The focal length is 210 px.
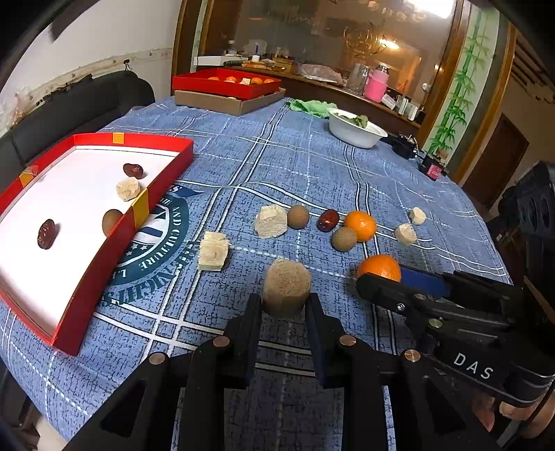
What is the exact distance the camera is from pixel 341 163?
1.056 ft

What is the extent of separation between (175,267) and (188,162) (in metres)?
0.150

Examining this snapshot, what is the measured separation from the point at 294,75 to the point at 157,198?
0.875 meters

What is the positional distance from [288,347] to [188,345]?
62 mm

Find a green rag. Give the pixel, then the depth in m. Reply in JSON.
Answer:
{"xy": [312, 106], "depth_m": 0.505}

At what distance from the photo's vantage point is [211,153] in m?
0.262

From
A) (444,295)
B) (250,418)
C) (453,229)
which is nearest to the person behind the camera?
(250,418)

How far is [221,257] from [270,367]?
0.077 meters

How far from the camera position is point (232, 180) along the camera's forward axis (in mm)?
228

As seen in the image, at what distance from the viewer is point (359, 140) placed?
15.04 inches

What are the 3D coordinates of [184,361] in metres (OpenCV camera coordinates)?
(-0.037, 0.045, 0.068)

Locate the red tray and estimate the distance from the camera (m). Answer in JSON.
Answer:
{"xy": [104, 250], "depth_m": 0.111}

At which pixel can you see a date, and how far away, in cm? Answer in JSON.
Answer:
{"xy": [328, 219], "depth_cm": 19.5}

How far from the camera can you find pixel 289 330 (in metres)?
0.132

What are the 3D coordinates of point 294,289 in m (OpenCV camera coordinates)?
(0.008, 0.022, 0.110)

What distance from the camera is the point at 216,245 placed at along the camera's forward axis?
13.6 cm

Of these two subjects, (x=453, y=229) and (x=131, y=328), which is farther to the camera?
(x=453, y=229)

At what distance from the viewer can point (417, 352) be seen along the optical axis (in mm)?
63

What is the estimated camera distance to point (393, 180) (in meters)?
0.327

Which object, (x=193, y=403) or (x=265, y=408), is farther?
(x=265, y=408)

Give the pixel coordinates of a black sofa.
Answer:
(87, 101)
